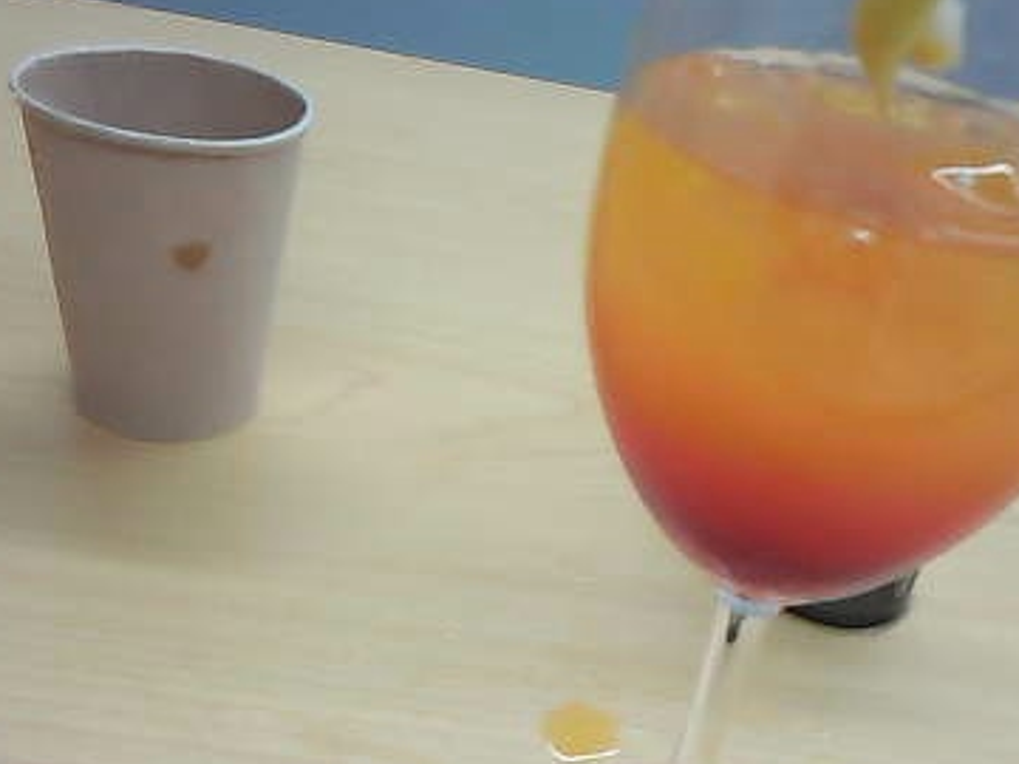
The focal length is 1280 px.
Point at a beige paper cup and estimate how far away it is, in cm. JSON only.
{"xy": [165, 154], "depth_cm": 31.7}
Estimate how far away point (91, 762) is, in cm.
27.3
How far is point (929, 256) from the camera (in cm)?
14.9
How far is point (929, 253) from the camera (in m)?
0.149
